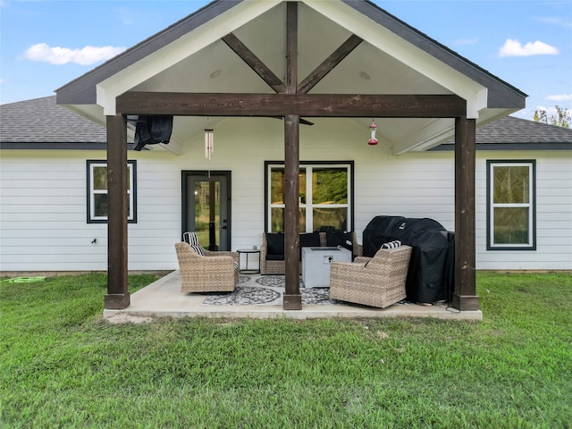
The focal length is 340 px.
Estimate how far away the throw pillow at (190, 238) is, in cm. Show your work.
Opposite edges: (181, 238), (198, 238)
True size ≈ 27.0 cm
Size in the image = 198 - 181 = 17 px
Distance = focal length × true size / size in the image = 340 × 27.0 / 17 = 540.0 cm
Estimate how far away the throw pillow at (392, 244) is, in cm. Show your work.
Opposite edges: (380, 247), (401, 243)
True size ≈ 28.9 cm
Size in the image = √((401 - 380)² + (247 - 243)²) = 21 px
Distance = focal length × true size / size in the image = 340 × 28.9 / 21 = 467.9 cm
